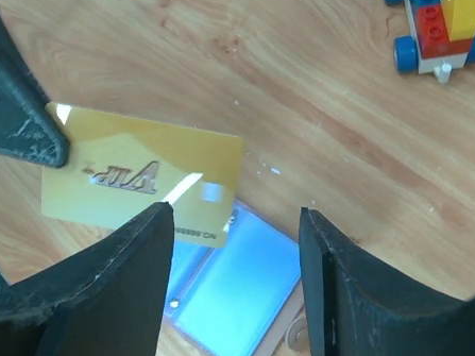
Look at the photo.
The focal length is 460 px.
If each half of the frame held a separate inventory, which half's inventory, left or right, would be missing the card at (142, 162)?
right
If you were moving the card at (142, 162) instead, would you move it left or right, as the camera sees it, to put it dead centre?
right
